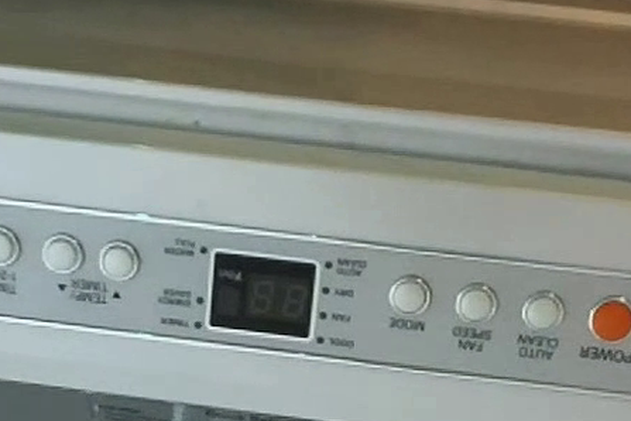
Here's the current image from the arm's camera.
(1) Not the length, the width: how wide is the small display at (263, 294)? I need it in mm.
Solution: Around 40 millimeters.
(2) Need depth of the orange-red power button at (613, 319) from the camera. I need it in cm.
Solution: Around 39.3 centimeters.
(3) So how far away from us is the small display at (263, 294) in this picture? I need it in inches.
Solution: Around 15.9 inches.
